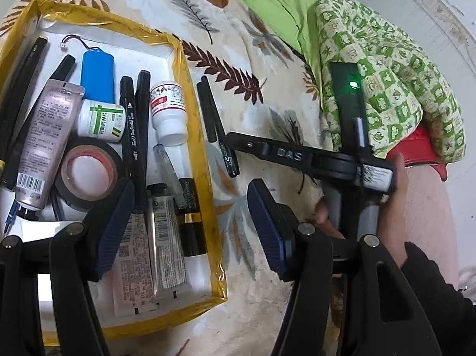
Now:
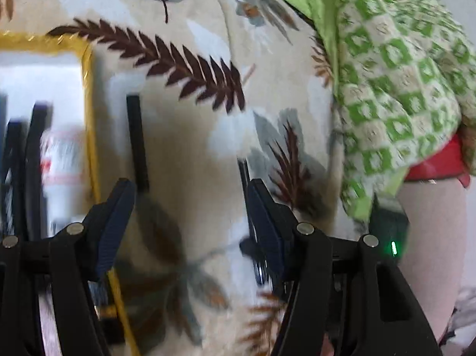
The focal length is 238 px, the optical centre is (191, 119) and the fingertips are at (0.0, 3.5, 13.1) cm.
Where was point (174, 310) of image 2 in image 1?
[234, 233]
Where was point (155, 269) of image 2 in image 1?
[220, 196]
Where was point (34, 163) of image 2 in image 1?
[145, 102]
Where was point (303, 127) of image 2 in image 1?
[301, 124]
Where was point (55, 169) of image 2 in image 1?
[170, 103]
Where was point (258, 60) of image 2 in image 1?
[268, 76]
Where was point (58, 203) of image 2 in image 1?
[176, 123]
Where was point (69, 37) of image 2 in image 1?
[168, 36]
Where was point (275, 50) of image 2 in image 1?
[279, 72]
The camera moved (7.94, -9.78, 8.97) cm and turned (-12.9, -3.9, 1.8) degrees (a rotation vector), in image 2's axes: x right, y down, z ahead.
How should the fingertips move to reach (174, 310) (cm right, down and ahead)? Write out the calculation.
Same point in image 1: (234, 233)
Lens distortion: too large to triangulate
Depth by eye ~ 15.5 cm
Right of the camera ~ -1.4 cm
Down from the camera ~ 16.5 cm
Offset = (right, down, depth) - fingertips = (-1.4, 16.5, 15.5) - (0.0, 3.5, 13.1) = (-1.4, 13.0, 2.4) cm
Between the fingers? no
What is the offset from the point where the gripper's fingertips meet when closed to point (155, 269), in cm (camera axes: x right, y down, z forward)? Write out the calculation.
Same point in image 1: (220, 196)
Lens distortion: too large to triangulate
Depth by eye ~ 16.5 cm
Right of the camera ~ -2.9 cm
Down from the camera ~ 12.3 cm
Offset = (right, down, depth) - fingertips = (-2.9, 12.3, 16.5) - (0.0, 3.5, 13.1) = (-2.9, 8.8, 3.4) cm
Between the fingers? no
